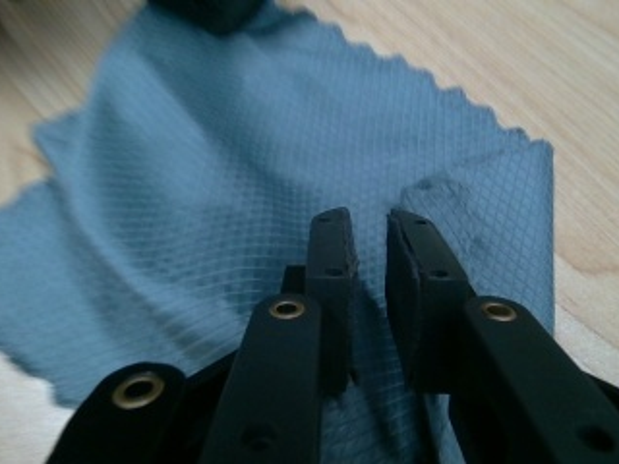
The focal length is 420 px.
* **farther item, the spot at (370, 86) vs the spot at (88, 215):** the spot at (370, 86)
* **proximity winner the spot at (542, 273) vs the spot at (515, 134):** the spot at (542, 273)
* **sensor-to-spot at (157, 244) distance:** 10.9 centimeters
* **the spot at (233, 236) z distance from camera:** 11.0 centimeters
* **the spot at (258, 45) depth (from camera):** 16.0 centimeters
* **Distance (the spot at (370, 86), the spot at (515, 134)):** 5.6 centimeters
